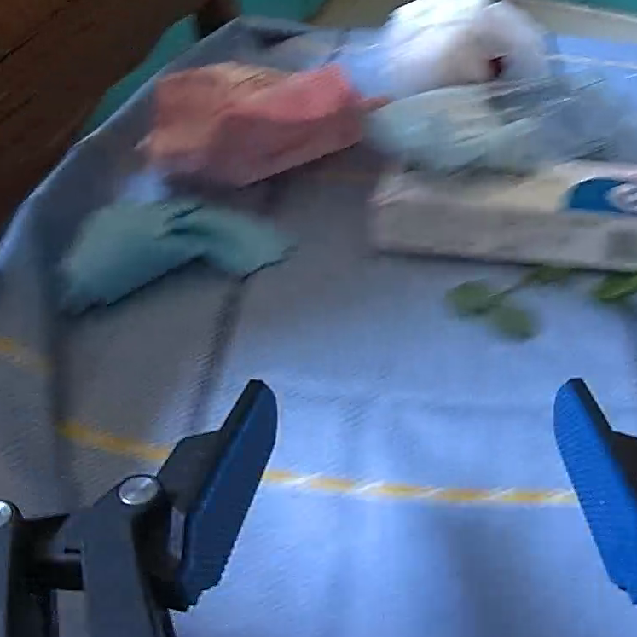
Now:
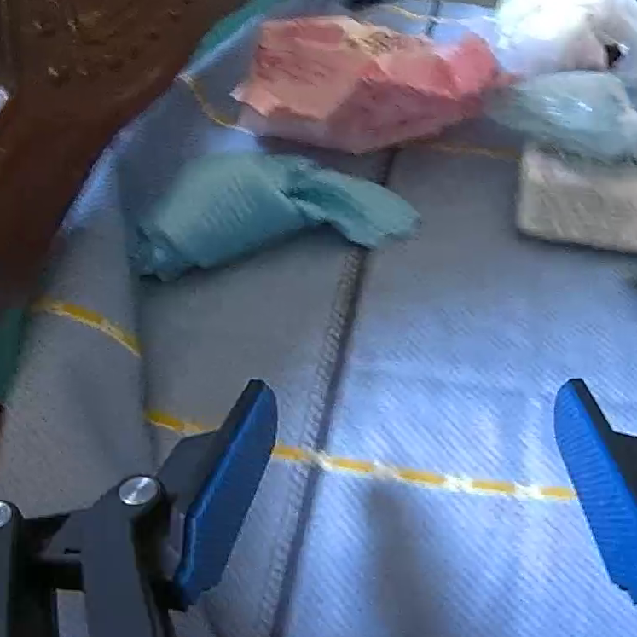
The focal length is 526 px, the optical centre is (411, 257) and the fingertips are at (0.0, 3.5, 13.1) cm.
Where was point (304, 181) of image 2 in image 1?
[188, 218]
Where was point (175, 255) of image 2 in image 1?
[82, 292]
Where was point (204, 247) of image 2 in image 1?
[104, 284]
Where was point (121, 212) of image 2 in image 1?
[37, 256]
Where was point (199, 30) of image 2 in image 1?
[95, 93]
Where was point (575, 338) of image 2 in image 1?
[427, 346]
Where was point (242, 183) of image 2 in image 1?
[137, 225]
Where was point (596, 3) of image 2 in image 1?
[467, 20]
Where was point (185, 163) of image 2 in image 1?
[92, 209]
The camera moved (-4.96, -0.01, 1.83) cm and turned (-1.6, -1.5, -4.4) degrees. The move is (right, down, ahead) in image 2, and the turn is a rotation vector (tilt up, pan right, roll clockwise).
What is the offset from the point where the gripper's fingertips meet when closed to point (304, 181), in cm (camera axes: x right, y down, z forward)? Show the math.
Same point in image 1: (188, 218)
Lens distortion: too large to triangulate
Depth: about 19.8 cm
Right of the camera: about -4.1 cm
Down from the camera: about -3.0 cm
From the fingertips = (right, down, depth) - fingertips = (-4.1, -3.0, 19.8) - (0.0, 3.5, 13.1) = (-4.1, -6.5, 6.7) cm
Between the fingers? no
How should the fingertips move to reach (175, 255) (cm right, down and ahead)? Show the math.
Same point in image 1: (82, 292)
Lens distortion: too large to triangulate
Depth: about 17.8 cm
Right of the camera: about -8.6 cm
Down from the camera: about -0.1 cm
From the fingertips = (right, down, depth) - fingertips = (-8.6, -0.1, 17.8) - (0.0, 3.5, 13.1) = (-8.6, -3.6, 4.7) cm
Between the fingers? no
